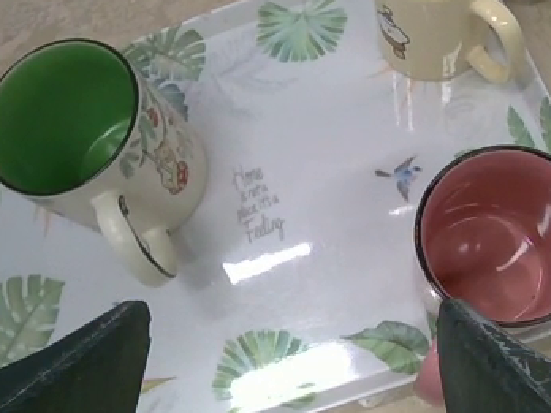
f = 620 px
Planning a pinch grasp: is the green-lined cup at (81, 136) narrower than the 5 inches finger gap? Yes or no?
yes

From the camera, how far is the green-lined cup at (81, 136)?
17.4 inches

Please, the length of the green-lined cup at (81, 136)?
5.6 inches

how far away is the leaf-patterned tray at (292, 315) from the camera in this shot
16.1 inches

